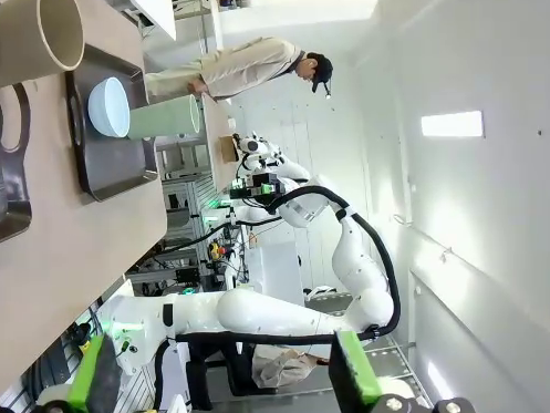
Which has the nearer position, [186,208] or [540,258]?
[540,258]

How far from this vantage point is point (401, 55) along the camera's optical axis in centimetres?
352.9

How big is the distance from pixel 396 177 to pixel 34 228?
4.016 m

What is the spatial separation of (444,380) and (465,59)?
2.666 metres

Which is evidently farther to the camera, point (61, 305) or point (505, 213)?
point (505, 213)

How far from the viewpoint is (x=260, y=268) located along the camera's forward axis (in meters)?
2.579

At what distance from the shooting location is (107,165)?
0.739m

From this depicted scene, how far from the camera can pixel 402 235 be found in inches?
161.14

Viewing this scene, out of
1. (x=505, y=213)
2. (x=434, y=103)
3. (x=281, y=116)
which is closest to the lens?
(x=505, y=213)

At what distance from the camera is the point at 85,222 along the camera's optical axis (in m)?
0.626

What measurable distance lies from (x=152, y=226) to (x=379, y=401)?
0.949 m

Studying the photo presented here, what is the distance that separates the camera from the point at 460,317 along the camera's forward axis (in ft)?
9.423

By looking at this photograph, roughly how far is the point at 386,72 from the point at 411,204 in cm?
139.8

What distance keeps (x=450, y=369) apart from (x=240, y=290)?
2.892 m

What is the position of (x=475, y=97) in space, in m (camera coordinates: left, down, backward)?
(-1.349, -0.735, -2.415)

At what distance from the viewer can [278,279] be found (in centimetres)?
257.2

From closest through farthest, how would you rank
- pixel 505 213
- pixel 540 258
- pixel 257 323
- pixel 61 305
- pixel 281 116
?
pixel 61 305 < pixel 257 323 < pixel 540 258 < pixel 505 213 < pixel 281 116

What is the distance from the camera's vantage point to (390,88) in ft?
13.001

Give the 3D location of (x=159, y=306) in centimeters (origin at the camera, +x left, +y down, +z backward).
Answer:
(28.9, 25.0, -96.1)

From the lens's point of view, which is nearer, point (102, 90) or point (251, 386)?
point (102, 90)

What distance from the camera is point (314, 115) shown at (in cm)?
502.8

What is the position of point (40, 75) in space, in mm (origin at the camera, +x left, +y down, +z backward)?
(201, -116, -295)

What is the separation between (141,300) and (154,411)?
1.111 feet
